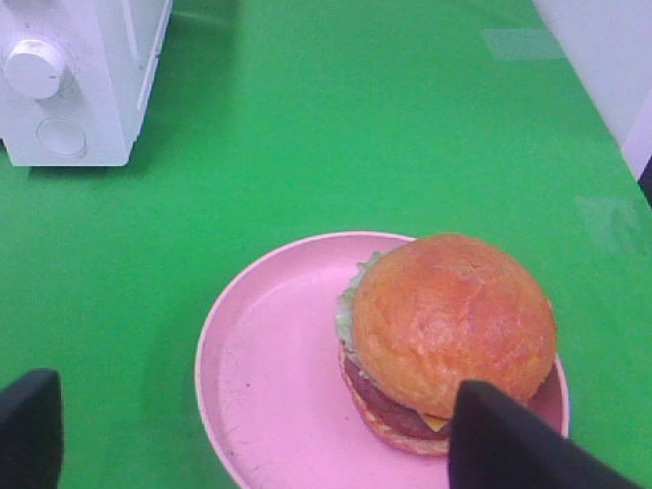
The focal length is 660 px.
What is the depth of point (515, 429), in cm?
10.4
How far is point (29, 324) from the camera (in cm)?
43.4
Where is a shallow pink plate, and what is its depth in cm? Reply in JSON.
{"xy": [287, 432], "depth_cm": 37.4}
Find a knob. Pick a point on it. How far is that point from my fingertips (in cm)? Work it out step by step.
Where the fingertips would meet: at (264, 420), depth ≈ 12.0 cm
Knob: at (33, 67), depth ≈ 43.7 cm
Forward = object depth - fingertip depth = 43.7 - 12.0 = 31.7 cm
Right of the fingertips ≈ -15.0 cm
Down from the fingertips ≈ -14.9 cm
Distance = √(forward² + right² + down²) = √(31.7² + (-15.0)² + (-14.9)²) = 38.1 cm
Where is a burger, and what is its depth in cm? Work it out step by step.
Location: (441, 311)
Opposite edges: (351, 390), (531, 278)
Size in pixels = √((531 - 351)² + (390 - 278)²) = 212 px
Real size ≈ 11.0 cm
Depth = focal length · real size / size in pixels = 660 · 11.0 / 212 = 34.2 cm
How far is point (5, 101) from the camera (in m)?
0.47
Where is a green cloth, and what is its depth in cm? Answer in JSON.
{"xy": [335, 93], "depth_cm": 60.1}
